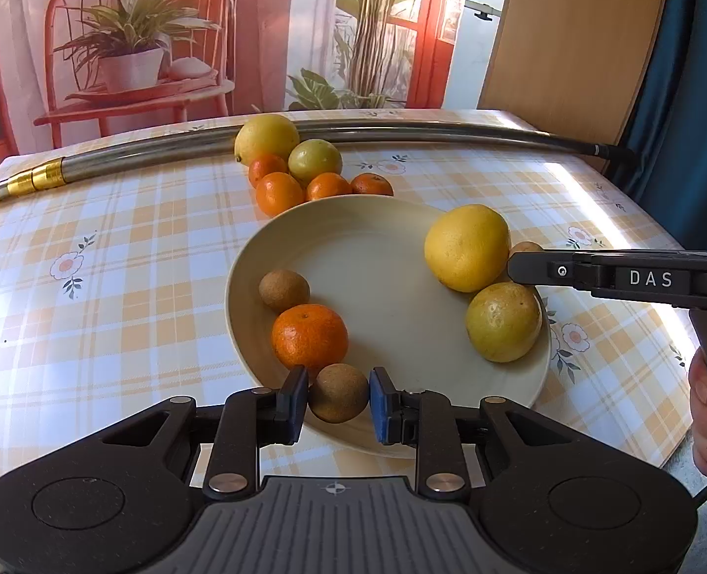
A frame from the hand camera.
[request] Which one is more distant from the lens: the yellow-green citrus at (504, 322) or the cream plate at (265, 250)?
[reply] The cream plate, by depth.
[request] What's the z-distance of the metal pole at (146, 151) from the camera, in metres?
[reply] It's 0.31 m away.
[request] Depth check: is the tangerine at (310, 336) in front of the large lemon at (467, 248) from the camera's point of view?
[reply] yes
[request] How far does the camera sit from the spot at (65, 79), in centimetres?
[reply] Close to 49 cm.
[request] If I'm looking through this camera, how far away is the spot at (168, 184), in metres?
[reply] The depth is 0.31 m.
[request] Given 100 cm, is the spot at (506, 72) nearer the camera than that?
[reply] yes
